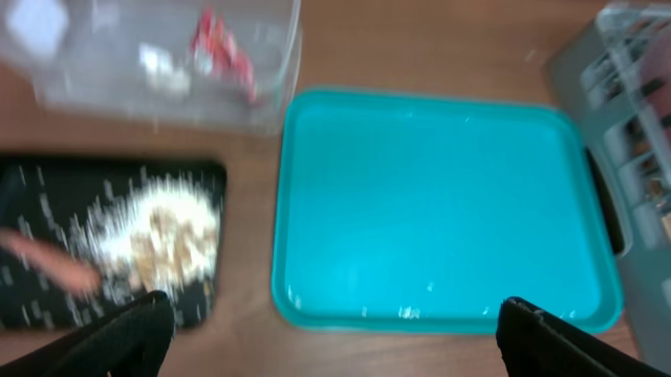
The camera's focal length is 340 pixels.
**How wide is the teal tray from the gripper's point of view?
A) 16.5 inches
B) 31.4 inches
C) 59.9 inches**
A)

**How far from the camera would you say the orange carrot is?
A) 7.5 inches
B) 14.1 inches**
B)

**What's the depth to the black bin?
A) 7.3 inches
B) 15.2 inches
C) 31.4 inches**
B)

